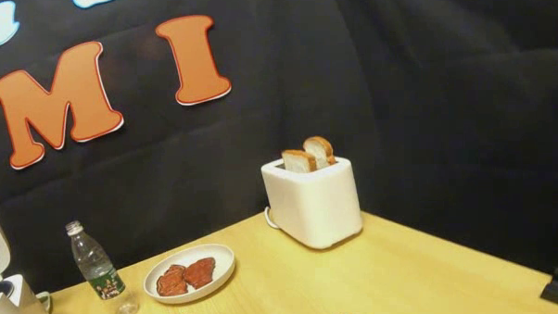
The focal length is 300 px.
**What's the camera's distance to the white toaster near [311, 200] (cm)? Round it.**
Around 47 cm.

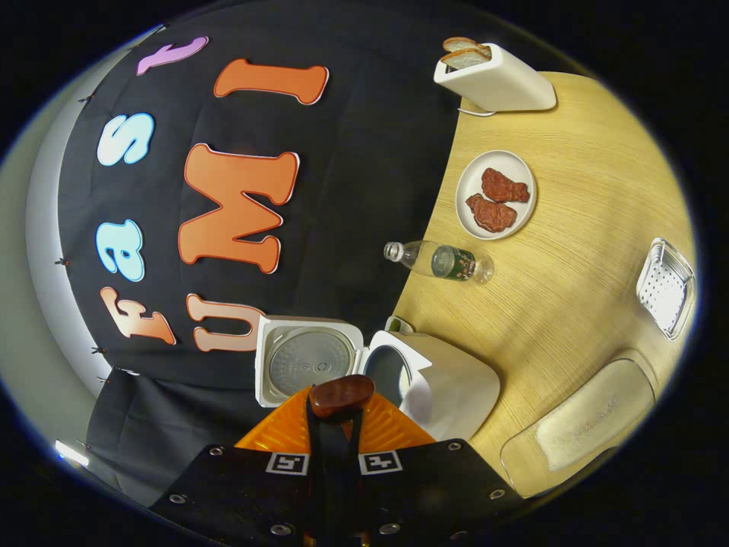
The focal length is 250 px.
**What's the camera's distance to the brown wooden spoon near [340, 395] (cm)? Round it.**
Around 10 cm.

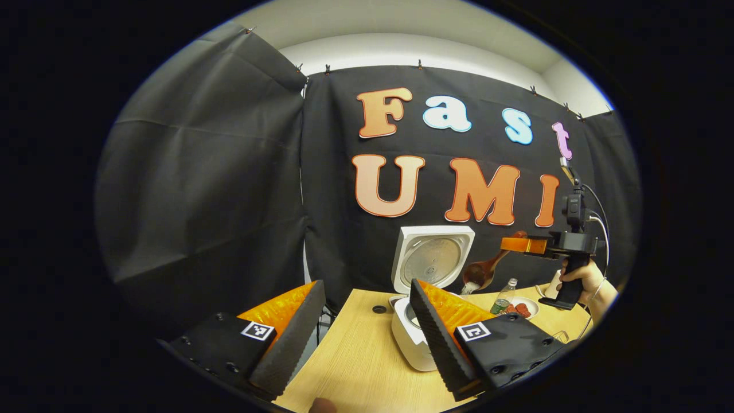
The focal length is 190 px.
**What's the camera's distance to the surface at [328, 149] (cm)? Round it.**
Around 86 cm.

